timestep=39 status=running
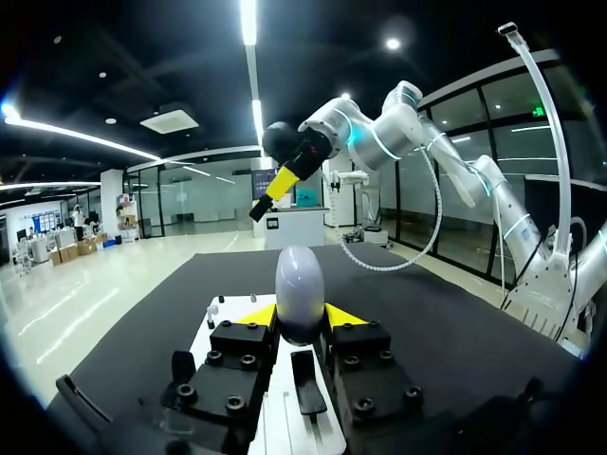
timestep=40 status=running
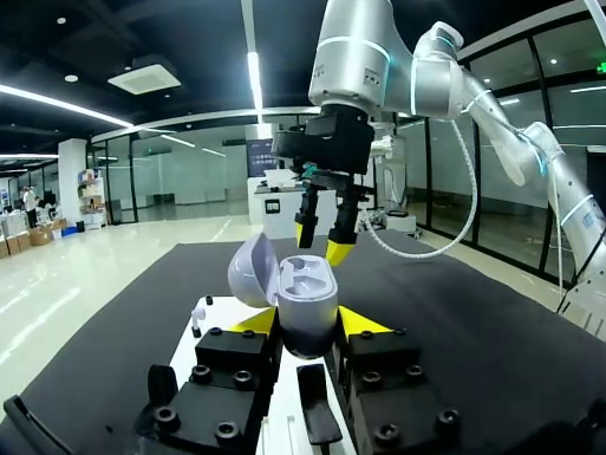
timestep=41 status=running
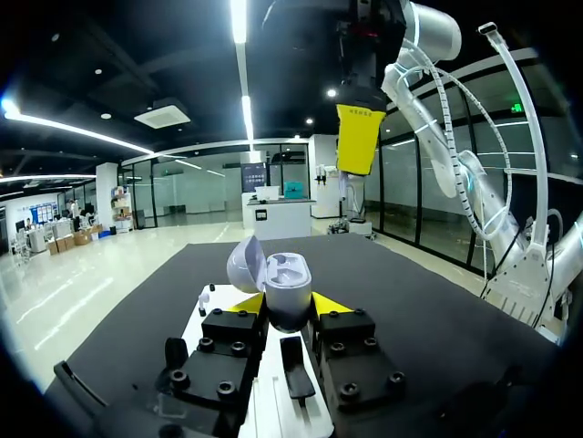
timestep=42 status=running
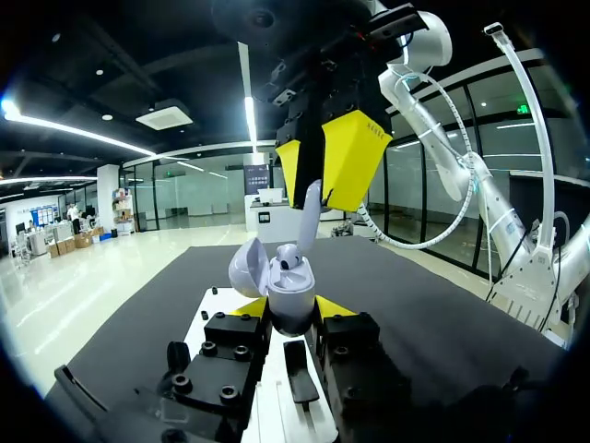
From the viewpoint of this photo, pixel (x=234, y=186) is 4.88m away.
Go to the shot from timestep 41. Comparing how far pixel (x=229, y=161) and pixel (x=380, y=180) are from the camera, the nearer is pixel (x=380, y=180).
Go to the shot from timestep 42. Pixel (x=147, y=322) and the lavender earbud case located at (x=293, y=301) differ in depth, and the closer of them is the lavender earbud case located at (x=293, y=301).
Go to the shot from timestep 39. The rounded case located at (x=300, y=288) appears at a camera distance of 0.09m.
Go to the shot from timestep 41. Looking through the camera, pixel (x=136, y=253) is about 2.39m away.
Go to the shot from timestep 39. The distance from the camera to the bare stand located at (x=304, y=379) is 0.14m.
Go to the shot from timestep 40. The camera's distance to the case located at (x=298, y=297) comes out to 0.10m.
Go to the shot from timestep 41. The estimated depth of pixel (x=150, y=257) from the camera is 2.24m.
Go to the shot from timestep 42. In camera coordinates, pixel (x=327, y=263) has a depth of 0.49m.
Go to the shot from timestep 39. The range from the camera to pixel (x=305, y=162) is 0.26m.
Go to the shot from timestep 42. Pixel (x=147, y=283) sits 0.34m from the camera.
